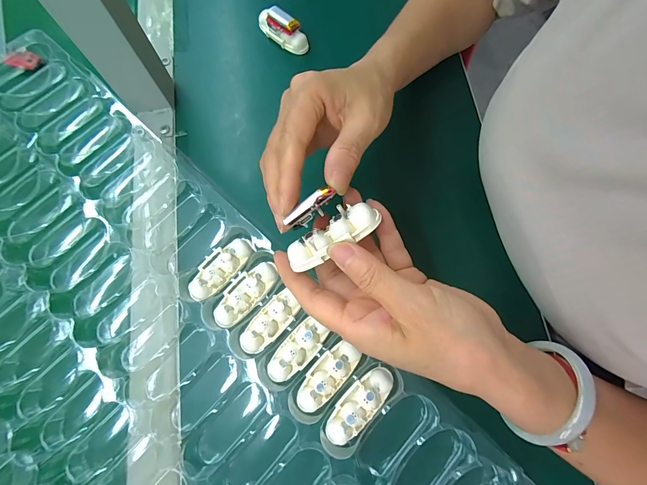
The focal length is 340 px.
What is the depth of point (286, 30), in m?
0.340
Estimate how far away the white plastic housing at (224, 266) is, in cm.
28.2
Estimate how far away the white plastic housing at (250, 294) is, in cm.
27.6
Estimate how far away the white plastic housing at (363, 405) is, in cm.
24.6
